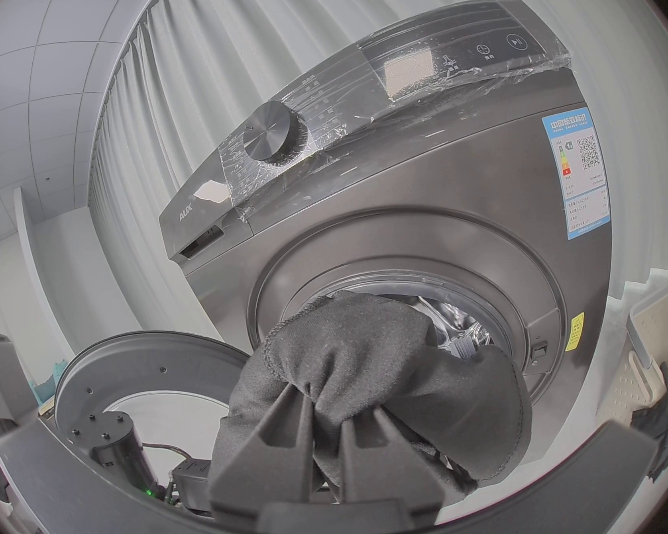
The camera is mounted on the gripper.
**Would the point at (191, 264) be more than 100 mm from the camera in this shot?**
Yes.

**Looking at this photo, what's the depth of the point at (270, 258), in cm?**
24.0 cm or so.

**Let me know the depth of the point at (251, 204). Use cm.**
Estimated at 21.2 cm.

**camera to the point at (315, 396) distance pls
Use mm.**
71 mm, roughly.

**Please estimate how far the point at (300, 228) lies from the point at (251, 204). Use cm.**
approx 6.3 cm

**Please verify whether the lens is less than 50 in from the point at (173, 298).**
No.

